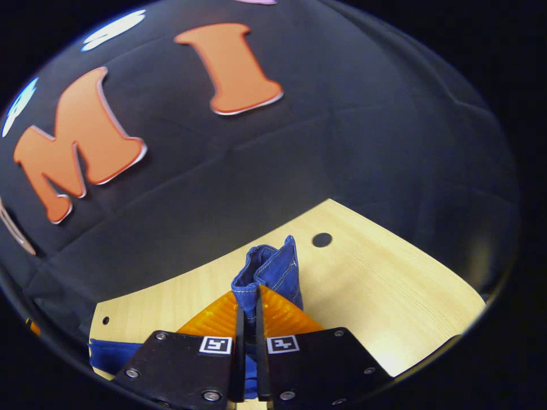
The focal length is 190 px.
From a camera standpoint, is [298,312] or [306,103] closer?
[298,312]

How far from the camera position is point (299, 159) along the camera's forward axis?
440 millimetres

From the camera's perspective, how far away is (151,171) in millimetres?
304

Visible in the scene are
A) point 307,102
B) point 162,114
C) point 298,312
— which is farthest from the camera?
point 307,102

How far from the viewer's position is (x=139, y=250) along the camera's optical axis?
0.350m

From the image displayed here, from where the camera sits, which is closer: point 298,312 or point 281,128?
point 298,312

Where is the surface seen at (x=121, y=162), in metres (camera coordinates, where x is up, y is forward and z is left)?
(0.103, 0.260, 0.297)

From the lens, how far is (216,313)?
0.090 m

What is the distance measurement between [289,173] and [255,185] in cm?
9.1

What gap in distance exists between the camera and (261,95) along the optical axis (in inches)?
12.50

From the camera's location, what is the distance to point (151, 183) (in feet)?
1.027

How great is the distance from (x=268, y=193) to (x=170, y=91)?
34.5 centimetres

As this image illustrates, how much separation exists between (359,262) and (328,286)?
0.073 metres

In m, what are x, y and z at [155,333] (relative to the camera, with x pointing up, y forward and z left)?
(-0.071, 0.052, 0.053)

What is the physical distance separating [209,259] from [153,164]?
12.27 inches

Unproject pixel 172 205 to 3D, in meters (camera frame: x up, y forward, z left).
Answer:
(-0.001, 0.355, 0.219)

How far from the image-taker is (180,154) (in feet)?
1.052

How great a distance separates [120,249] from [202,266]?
233mm

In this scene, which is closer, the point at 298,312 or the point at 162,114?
the point at 298,312

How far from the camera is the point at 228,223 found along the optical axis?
434 millimetres

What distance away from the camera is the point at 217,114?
0.315 m

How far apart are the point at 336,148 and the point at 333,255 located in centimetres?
31.8

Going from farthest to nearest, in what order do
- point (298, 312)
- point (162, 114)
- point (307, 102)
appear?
point (307, 102) → point (162, 114) → point (298, 312)
